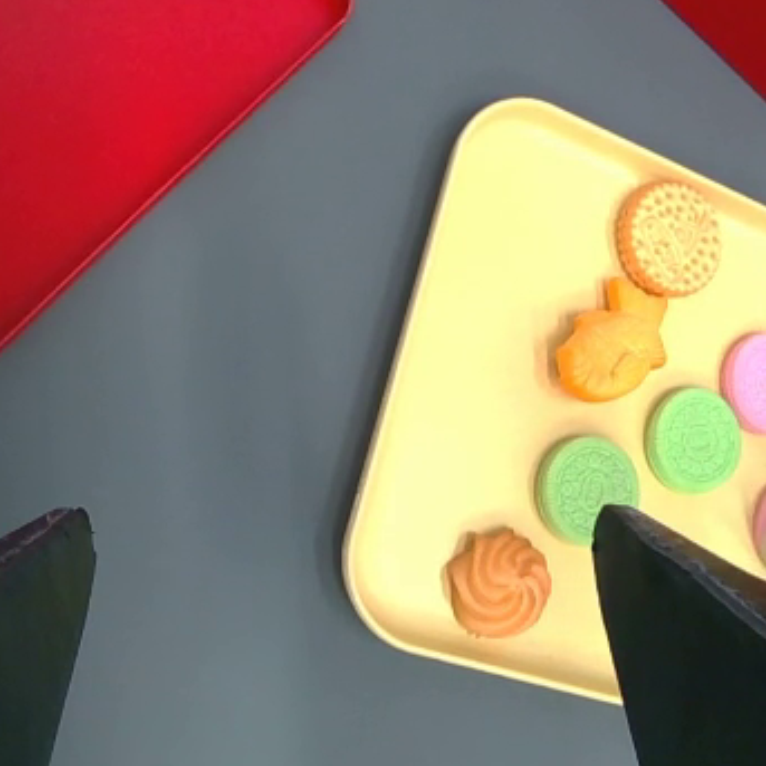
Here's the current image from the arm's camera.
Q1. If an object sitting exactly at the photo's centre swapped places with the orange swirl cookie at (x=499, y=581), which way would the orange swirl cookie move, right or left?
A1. Left

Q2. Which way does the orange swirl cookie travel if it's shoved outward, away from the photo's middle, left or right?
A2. Right

